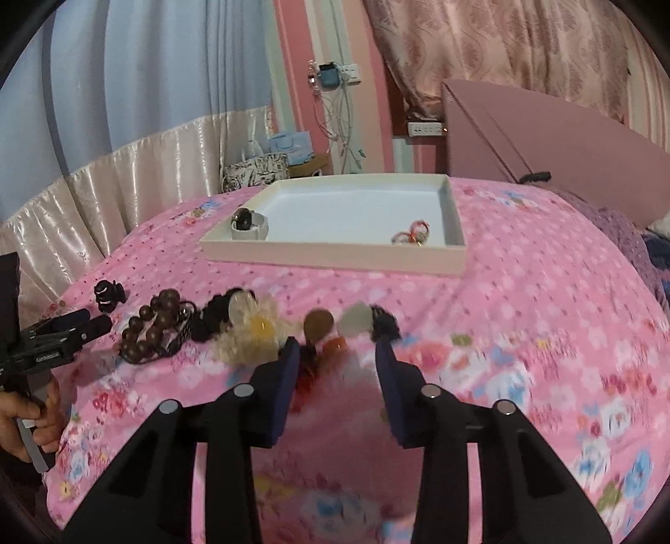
> I need to know which of the white tray at pixel <335, 255> and pixel <333, 117> is farther from the camera.
Pixel <333, 117>
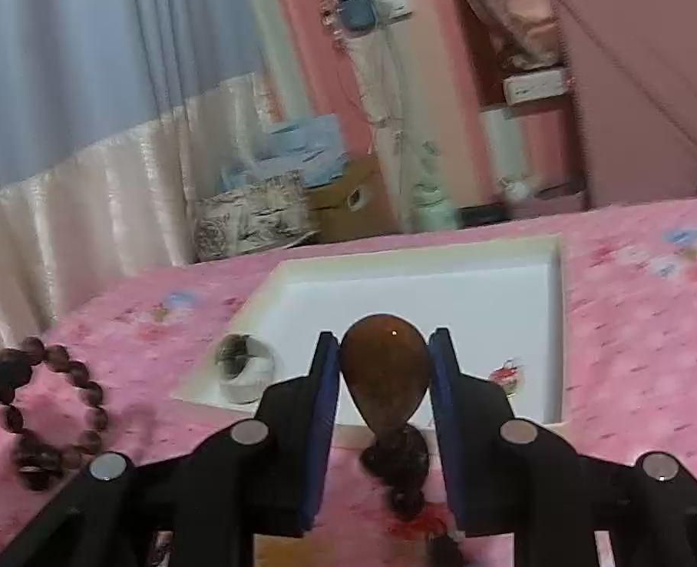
> I need to know which of pixel <509, 188> and the teardrop pendant at pixel <386, 376> is farther from the camera.
Pixel <509, 188>
